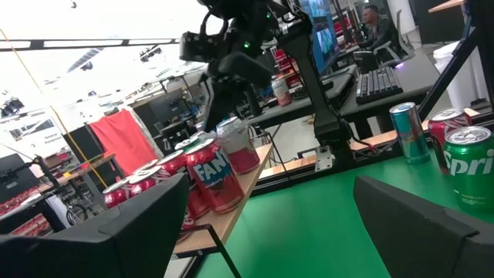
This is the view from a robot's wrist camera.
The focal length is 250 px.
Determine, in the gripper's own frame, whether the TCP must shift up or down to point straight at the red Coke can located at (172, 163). Move the gripper down.
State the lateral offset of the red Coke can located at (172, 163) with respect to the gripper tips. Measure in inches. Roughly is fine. 6 inches left, roughly.
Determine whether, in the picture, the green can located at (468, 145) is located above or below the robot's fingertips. The green can located at (468, 145) appears above the robot's fingertips in the picture.
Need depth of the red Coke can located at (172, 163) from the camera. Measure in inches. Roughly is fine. Roughly 17 inches from the viewpoint.
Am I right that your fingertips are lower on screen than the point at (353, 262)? No.
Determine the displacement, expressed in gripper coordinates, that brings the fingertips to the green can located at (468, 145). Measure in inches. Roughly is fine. Shift 12 inches right, 3 inches down and 9 inches forward.
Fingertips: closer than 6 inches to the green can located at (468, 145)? No
